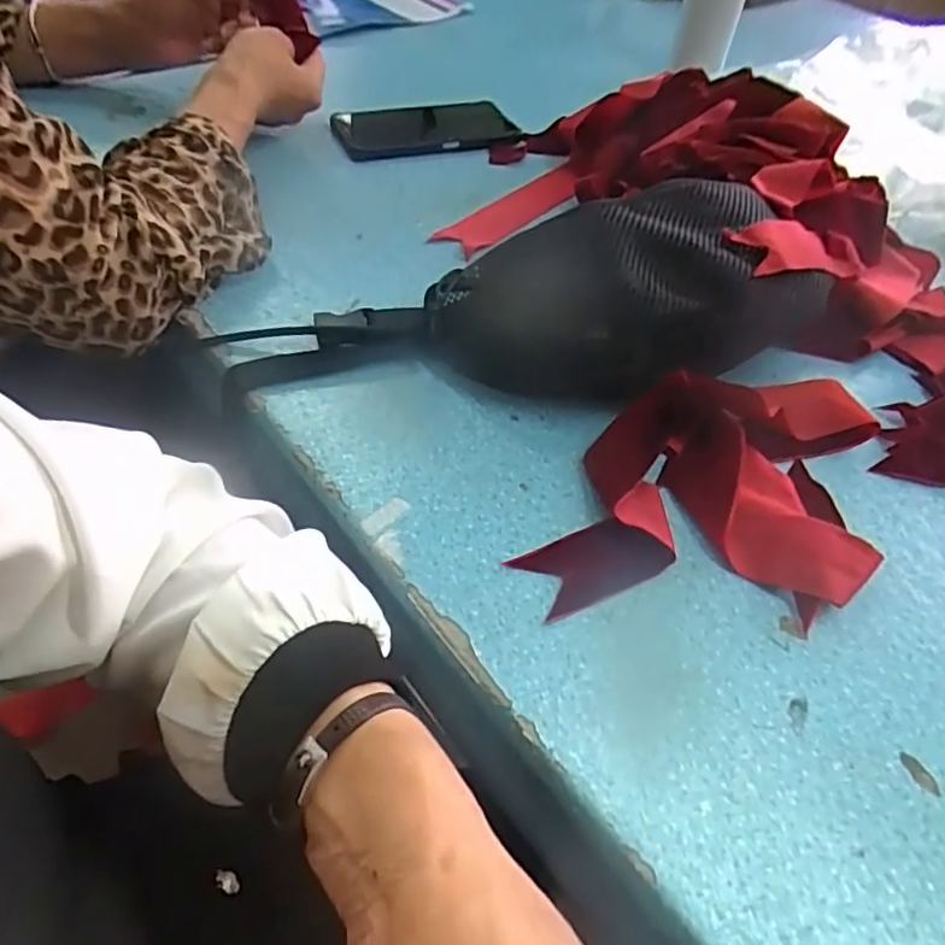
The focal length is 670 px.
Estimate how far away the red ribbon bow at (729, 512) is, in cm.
35.6
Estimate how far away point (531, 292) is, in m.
0.365
